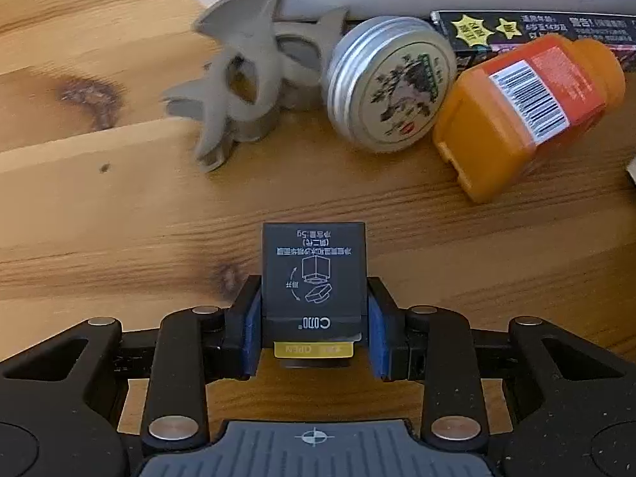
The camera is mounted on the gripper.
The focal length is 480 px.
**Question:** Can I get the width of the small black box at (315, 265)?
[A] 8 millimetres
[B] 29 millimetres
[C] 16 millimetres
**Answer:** [B]

